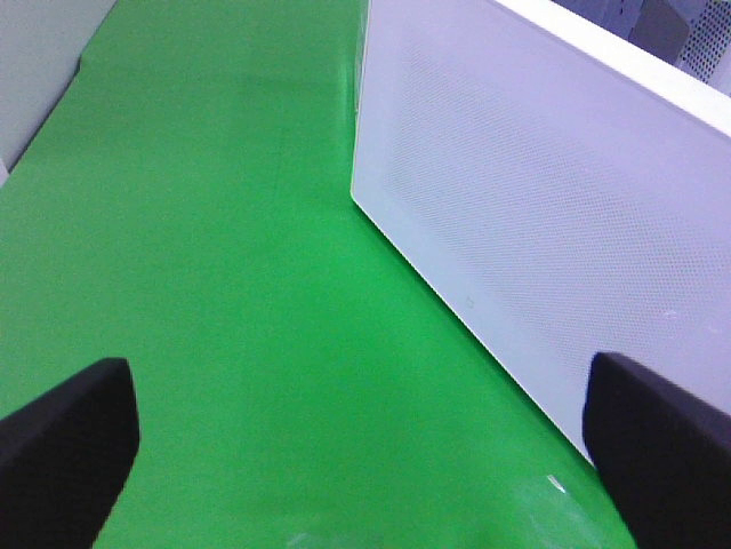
Q: What's the depth of the spot at pixel (665, 121) in this frame? Write numbers in words.
A: Twenty-five centimetres
Q: Next, the distance between the spot at pixel (665, 121) and the spot at pixel (395, 363). Write numbers in words.
A: Twenty-six centimetres
Q: I want to know how far the spot at pixel (109, 411) is from the camera. Write numbers in words.
A: Eleven centimetres
Q: How far into the scene is the spot at pixel (530, 185), counting from the camera? Write numbers in words.
A: Thirty-four centimetres
Q: Could you estimate how far the spot at pixel (216, 343) is from the camera? Write numbers in words.
A: Forty-four centimetres
Q: How much distance separates the camera from the spot at pixel (18, 493)? Write numbers in words.
A: Eight centimetres
Q: What distance is the spot at pixel (462, 126) from the camera at? Write numbers in words.
A: Thirty-seven centimetres
